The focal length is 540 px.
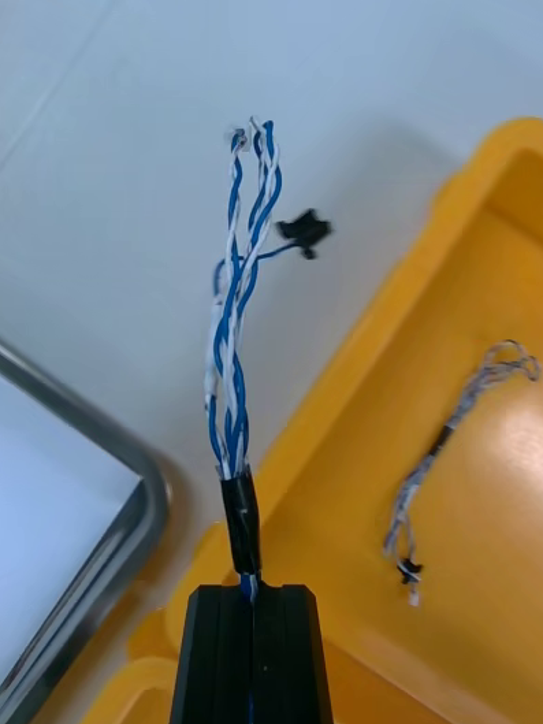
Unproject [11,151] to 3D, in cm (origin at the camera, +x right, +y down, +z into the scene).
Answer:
(-15.1, -12.2, 30.1)

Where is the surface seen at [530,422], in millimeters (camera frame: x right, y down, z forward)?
(153, 35, 325)

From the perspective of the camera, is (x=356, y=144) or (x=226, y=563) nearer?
(x=226, y=563)

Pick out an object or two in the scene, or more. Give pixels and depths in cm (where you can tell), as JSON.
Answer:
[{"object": "bin", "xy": [395, 300], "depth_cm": 24.7}, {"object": "cable", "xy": [237, 314]}]

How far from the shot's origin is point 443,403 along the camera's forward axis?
32.1 cm

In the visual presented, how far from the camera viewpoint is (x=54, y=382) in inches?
12.21

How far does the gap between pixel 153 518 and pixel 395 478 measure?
140mm

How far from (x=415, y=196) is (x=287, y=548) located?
22.0cm

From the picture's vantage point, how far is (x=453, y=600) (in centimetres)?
32.9

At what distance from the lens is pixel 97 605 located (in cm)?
29.6

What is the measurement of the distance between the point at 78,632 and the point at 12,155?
0.273 meters

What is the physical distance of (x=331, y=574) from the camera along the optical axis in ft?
1.063

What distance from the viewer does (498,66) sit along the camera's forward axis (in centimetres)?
31.5

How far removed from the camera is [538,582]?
331 millimetres

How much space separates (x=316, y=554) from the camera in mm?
323

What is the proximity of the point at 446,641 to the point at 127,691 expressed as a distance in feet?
0.616

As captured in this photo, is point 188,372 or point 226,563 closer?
point 226,563
